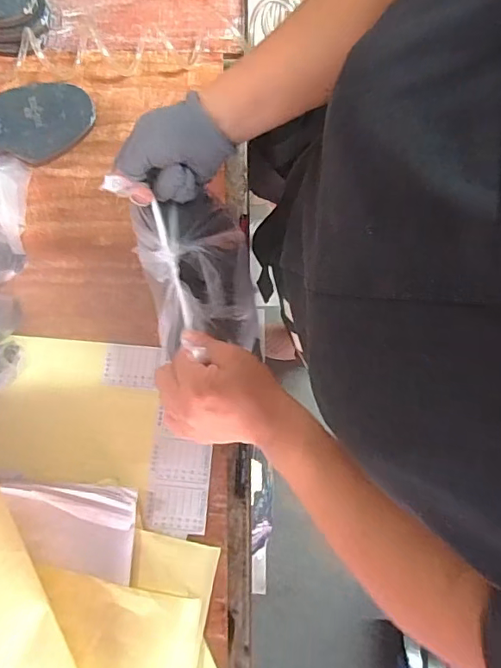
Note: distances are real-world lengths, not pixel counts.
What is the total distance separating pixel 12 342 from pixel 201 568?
33.2cm

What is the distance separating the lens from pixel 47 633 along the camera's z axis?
1.702ft

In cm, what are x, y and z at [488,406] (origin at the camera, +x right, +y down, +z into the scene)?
(8.4, 2.4, 18.1)

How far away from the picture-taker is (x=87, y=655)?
553mm

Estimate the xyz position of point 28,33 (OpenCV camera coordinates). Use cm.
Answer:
(-28.1, -37.8, 55.6)

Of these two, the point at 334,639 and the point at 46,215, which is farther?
the point at 334,639

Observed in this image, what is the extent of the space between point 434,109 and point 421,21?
0.048m

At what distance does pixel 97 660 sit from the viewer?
0.550 meters

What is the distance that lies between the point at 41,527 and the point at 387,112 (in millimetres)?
553

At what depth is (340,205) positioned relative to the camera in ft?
0.767

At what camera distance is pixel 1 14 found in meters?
0.544

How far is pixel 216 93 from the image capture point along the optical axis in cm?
35.7

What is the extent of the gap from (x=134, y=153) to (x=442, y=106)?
0.275 m

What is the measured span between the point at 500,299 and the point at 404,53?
11.5 centimetres

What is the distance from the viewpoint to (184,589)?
22.33 inches

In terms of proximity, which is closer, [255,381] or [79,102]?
[255,381]

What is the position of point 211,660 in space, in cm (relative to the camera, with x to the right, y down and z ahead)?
(-4.2, 33.7, 57.5)

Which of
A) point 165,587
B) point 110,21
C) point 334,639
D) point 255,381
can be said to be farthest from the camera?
point 334,639

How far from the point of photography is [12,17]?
549mm

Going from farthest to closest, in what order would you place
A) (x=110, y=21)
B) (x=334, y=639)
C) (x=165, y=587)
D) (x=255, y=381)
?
(x=334, y=639)
(x=110, y=21)
(x=165, y=587)
(x=255, y=381)

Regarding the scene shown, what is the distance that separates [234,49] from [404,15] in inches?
19.50

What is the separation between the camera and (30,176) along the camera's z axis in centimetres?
58.9

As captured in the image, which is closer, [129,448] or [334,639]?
[129,448]
